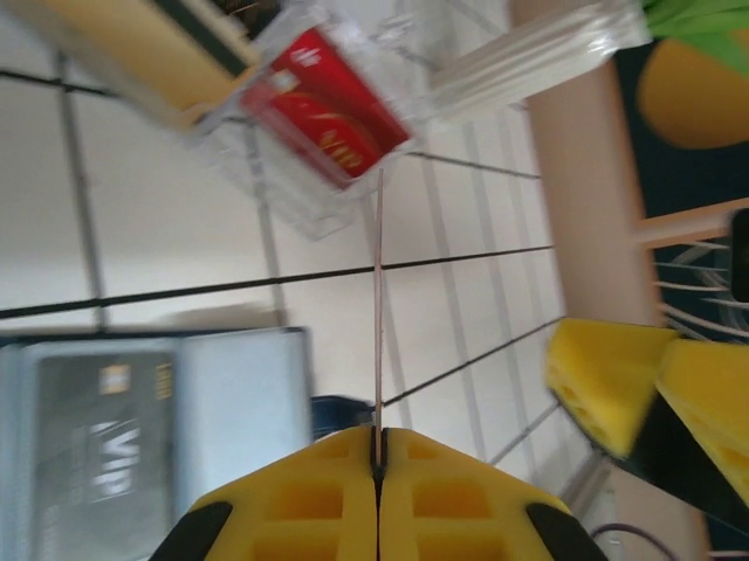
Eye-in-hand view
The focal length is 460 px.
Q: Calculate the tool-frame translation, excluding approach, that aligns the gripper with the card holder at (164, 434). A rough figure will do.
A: Shift 0.09 meters to the left and 0.08 meters down.
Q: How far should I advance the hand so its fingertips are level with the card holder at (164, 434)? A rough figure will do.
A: 0.08 meters more.
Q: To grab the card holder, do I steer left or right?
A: Going by the photo, left.
